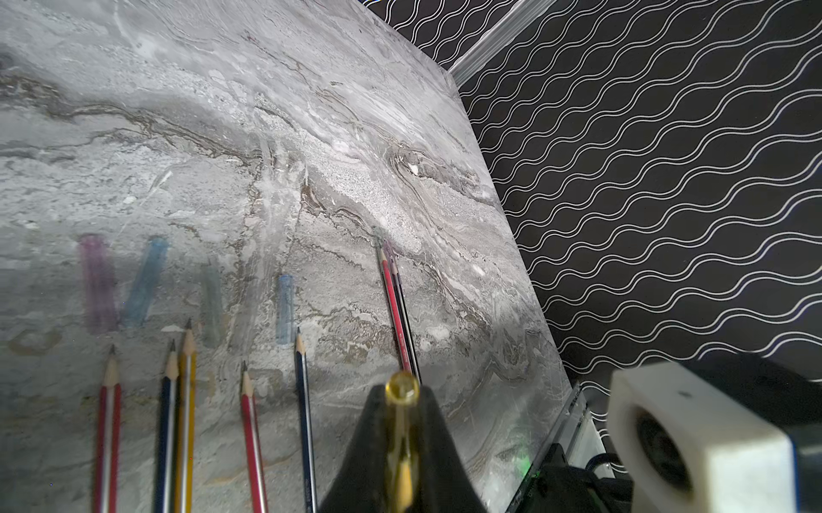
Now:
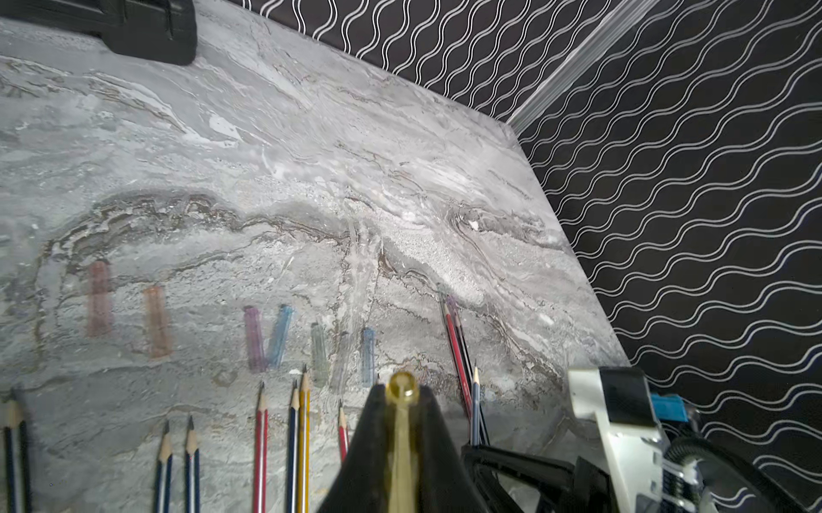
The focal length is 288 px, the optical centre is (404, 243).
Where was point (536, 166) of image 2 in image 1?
[474, 122]
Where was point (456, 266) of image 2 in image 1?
[393, 210]
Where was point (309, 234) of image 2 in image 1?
[198, 144]
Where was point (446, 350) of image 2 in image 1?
[381, 300]
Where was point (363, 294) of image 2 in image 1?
[279, 231]
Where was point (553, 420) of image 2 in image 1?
[482, 364]
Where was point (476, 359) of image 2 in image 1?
[413, 309]
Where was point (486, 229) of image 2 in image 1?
[426, 175]
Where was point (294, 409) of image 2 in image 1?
[170, 379]
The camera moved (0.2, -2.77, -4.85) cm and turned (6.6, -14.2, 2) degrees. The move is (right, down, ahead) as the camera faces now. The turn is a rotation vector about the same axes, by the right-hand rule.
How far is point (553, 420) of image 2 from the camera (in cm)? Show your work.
Match in image 1: (482, 364)
Lens distortion: small, but non-square pixels can throw off triangulation
Depth ≈ 35.8 cm
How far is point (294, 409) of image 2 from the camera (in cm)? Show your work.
Match in image 1: (170, 379)
Lens distortion: small, but non-square pixels can throw off triangulation
Depth ≈ 21.4 cm
